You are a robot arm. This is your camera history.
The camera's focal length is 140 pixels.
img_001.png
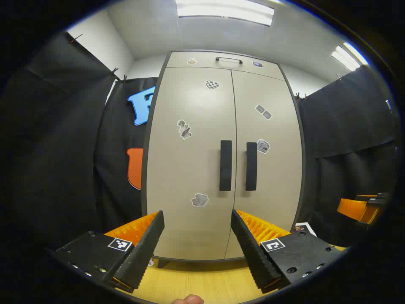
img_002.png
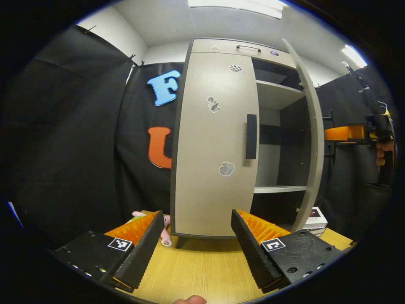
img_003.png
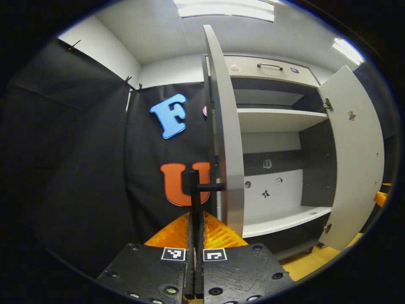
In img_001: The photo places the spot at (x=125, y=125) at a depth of 73.9 cm.
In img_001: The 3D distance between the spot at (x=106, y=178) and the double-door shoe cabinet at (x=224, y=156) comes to 71.0 cm.
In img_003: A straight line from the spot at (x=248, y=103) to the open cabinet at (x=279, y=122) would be 21.0 cm long.
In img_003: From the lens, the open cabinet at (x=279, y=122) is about 42.5 cm away.
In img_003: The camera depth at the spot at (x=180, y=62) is 132.6 cm.
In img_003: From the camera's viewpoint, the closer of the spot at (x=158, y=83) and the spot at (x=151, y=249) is the spot at (x=151, y=249).
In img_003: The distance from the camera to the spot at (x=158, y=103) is 80.5 cm.
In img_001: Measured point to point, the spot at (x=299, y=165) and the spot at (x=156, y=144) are 41.1 cm apart.
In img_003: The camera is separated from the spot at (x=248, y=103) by 57.1 cm.
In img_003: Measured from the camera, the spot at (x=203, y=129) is 75.5 cm away.
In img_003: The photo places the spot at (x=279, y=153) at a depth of 57.1 cm.
